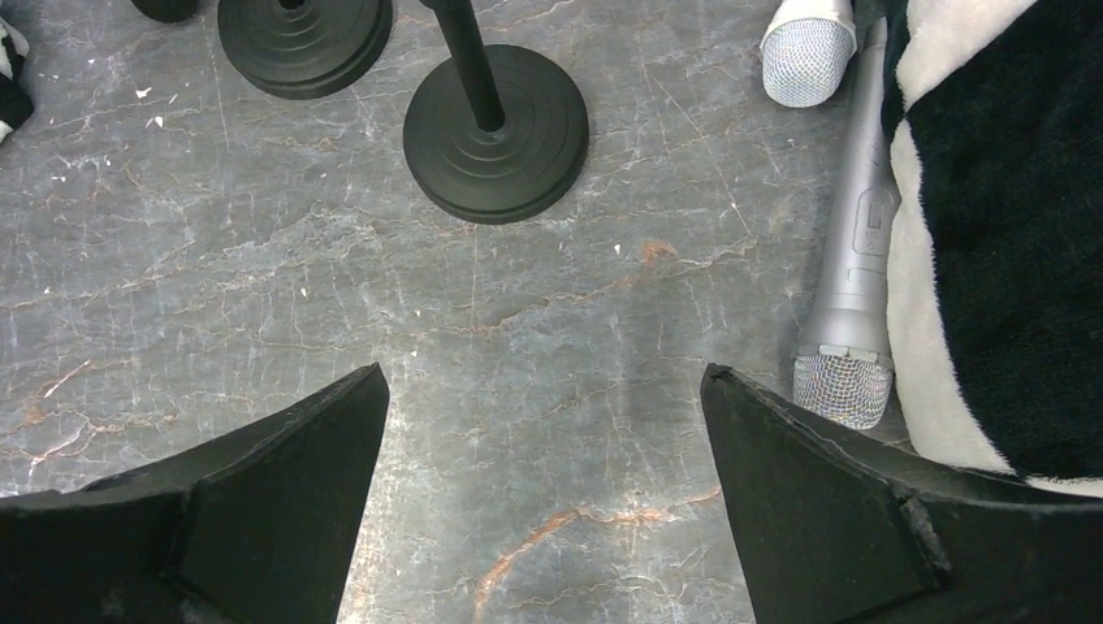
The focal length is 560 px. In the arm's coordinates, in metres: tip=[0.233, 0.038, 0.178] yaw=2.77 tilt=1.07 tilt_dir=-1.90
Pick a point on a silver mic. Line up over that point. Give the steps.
Silver mic: pixel (844, 358)
Going straight down, the gripper lands at: (569, 397)
Error right in the image ≈ 0.134 m
Error up in the image ≈ 0.016 m
Image right, in the arm's axes = (cos(yaw), sin(yaw)) = (cos(2.77), sin(2.77)) = (-0.932, 0.363)
Image up, in the arm's axes = (-sin(yaw), cos(yaw)) = (-0.363, -0.932)
Move = error right × image right + error up × image up = 0.134 × (-0.932, 0.363) + 0.016 × (-0.363, -0.932) = (-0.131, 0.034) m
Goal = tip + move = (0.233, 0.038) + (-0.131, 0.034) = (0.102, 0.072) m
Length of the move = √((-0.131)² + 0.034²) = 0.135 m
Lined up before the move (within 0.02 m)? 0.135 ≥ 0.02, so no
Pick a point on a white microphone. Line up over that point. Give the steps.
White microphone: pixel (809, 42)
Going straight down, the gripper lands at: (569, 397)
Error right in the image ≈ 0.132 m
Error up in the image ≈ 0.185 m
Image right, in the arm's axes = (cos(yaw), sin(yaw)) = (cos(2.77), sin(2.77)) = (-0.932, 0.363)
Image up, in the arm's axes = (-sin(yaw), cos(yaw)) = (-0.363, -0.932)
Move = error right × image right + error up × image up = 0.132 × (-0.932, 0.363) + 0.185 × (-0.363, -0.932) = (-0.190, -0.125) m
Goal = tip + move = (0.233, 0.038) + (-0.190, -0.125) = (0.043, -0.087) m
Length of the move = √((-0.190)² + (-0.125)²) = 0.227 m
Lined up before the move (within 0.02 m)? 0.227 ≥ 0.02, so no
